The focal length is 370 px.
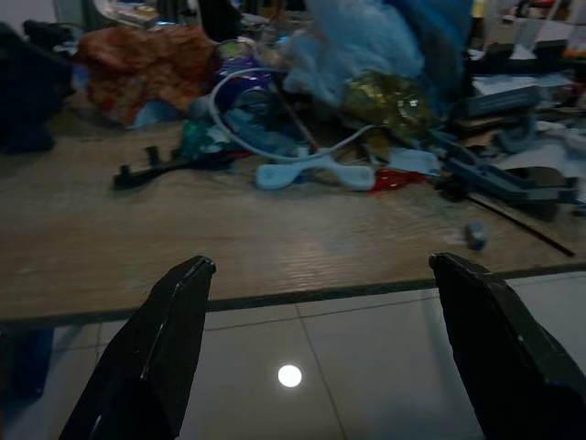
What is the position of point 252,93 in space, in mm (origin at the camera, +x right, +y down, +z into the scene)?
(-47, -133, 400)

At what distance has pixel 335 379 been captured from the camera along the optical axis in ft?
3.02

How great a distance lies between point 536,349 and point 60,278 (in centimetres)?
25.3

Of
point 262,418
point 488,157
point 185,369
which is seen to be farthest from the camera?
point 262,418

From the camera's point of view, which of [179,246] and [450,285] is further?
[179,246]

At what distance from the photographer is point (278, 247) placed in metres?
0.27

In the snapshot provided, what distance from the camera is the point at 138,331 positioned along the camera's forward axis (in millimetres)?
74

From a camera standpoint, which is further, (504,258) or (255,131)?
(255,131)

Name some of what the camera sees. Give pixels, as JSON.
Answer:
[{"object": "white cable", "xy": [289, 159]}]

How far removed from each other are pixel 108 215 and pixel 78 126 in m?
0.18

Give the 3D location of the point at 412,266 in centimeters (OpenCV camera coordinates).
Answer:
(8.3, 3.4, 26.6)

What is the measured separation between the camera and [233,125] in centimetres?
38.3

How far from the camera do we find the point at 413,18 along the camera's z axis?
39.4 centimetres

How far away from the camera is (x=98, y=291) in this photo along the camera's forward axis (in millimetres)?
226

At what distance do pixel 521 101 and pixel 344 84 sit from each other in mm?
192

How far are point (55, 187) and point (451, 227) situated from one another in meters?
0.33

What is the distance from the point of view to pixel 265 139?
0.38m

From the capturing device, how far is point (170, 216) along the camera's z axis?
290 mm
